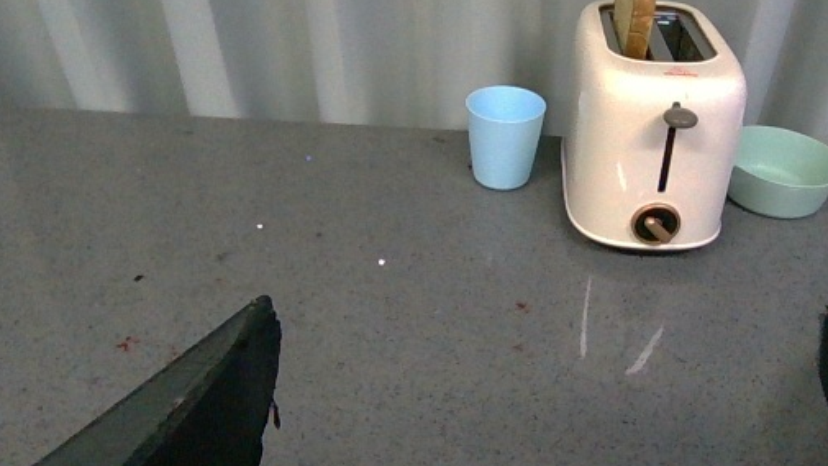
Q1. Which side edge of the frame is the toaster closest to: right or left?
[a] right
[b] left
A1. [a]

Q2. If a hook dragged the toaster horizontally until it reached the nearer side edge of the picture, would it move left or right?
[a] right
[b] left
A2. [a]

